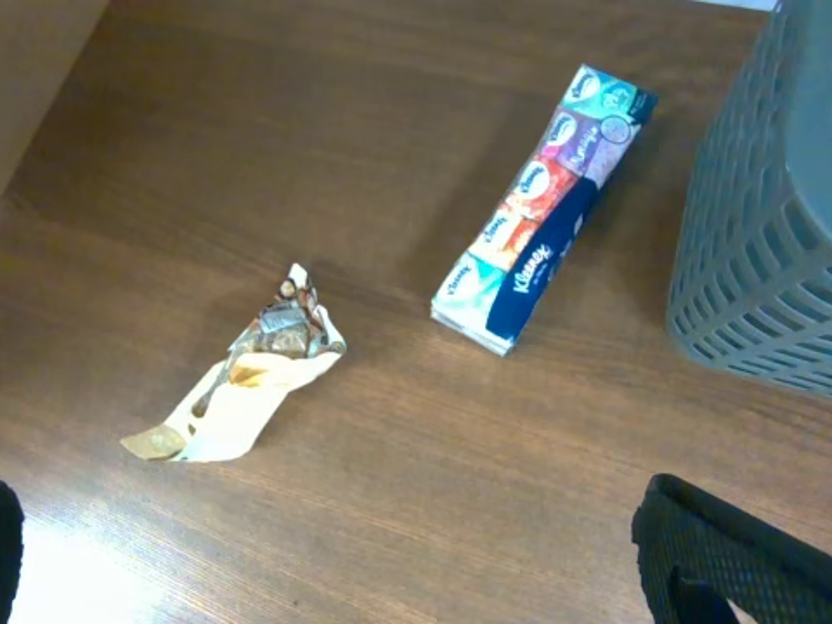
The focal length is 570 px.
Question: Would you be wrong to say the basket at column 787, row 311 is in neither the centre nor the right of the picture?
Answer: Yes

Question: Turn this photo upside down. Is the wrapper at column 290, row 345 then to the left or right of the gripper?
Answer: Right

Question: Which side of the image centre is crowded by the wrapper, left or right?
Answer: Left

